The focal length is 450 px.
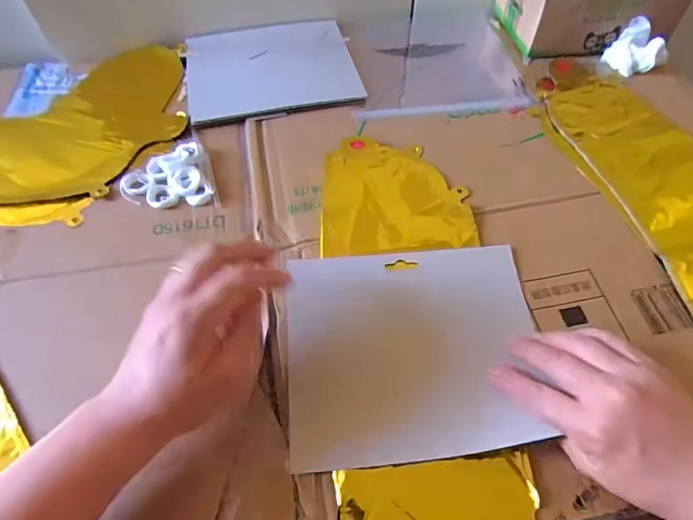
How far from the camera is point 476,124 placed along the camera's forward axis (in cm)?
48.3

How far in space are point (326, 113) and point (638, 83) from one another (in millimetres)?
379

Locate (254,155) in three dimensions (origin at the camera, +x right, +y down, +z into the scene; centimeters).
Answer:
(-9.5, -10.9, 46.4)

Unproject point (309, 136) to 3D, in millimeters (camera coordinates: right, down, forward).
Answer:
(-39, -133, 479)

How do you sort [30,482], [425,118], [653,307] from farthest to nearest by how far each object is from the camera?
[425,118] > [653,307] > [30,482]

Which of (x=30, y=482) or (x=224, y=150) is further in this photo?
(x=224, y=150)

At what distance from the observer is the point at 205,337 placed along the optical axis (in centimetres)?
25.7

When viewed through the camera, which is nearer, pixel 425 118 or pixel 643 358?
pixel 643 358

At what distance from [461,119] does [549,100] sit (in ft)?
0.358

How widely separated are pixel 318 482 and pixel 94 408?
0.481 feet

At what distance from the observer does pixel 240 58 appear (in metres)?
0.540

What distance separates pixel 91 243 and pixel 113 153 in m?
0.116

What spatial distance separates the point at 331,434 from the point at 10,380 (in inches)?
9.48

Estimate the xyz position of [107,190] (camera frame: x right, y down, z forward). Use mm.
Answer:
(-231, -67, 430)

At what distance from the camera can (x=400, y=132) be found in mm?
481

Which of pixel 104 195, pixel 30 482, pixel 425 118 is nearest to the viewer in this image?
pixel 30 482

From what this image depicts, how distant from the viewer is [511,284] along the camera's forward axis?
371 mm

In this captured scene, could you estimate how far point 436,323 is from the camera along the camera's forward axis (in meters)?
0.358

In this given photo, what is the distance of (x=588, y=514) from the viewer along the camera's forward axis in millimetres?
287

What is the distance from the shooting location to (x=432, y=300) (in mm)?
366

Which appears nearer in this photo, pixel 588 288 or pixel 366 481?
pixel 366 481

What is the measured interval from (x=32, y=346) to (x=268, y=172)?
0.249 metres

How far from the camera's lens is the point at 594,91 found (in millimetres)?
496
